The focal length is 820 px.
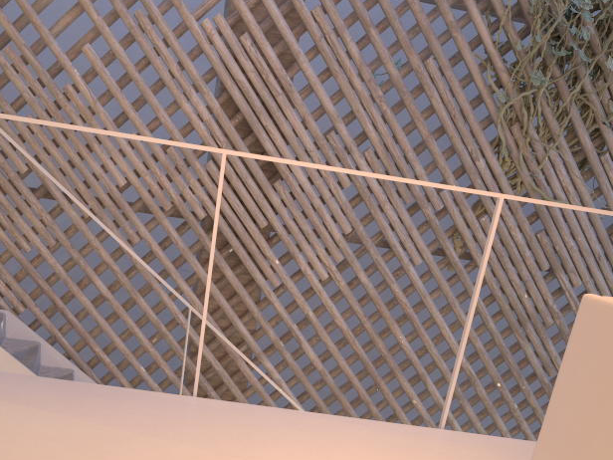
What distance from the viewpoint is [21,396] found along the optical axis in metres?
1.57

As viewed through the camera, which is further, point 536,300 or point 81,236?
point 81,236

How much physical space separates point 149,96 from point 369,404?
1349 mm

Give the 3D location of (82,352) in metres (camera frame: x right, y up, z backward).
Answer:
(-1.24, -0.62, -4.62)

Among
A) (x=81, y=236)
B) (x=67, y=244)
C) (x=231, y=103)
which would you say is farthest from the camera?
(x=81, y=236)

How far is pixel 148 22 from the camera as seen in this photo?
10.0 ft

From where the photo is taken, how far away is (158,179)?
309 cm

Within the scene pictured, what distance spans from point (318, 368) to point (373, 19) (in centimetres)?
204

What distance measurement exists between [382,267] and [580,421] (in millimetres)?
1918

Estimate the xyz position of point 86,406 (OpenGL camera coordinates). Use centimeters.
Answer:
(-42, -31, -158)

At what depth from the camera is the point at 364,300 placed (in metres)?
3.35

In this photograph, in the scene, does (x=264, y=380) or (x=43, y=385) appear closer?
(x=43, y=385)

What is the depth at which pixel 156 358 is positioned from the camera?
3124 millimetres

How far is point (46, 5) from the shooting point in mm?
3039

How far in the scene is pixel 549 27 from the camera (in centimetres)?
339

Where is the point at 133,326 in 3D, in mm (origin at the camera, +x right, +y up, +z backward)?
(-627, -320, -3097)

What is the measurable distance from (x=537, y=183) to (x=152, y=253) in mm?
1434

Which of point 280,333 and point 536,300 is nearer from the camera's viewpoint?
point 536,300

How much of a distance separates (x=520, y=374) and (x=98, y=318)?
170 cm

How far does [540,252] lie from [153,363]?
5.03ft

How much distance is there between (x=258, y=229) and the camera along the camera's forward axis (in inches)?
128

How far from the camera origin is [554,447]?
1454 mm

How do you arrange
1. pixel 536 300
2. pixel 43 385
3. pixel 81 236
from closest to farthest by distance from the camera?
pixel 43 385 < pixel 536 300 < pixel 81 236
